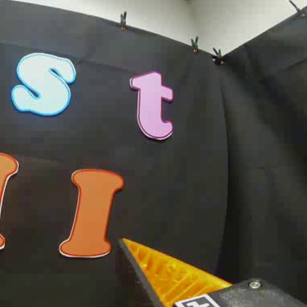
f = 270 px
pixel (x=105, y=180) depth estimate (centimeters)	77.6
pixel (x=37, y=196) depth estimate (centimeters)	65.8
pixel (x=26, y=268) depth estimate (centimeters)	59.4
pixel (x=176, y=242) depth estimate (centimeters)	84.3
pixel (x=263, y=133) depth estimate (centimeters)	104.3
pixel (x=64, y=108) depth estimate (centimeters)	77.6
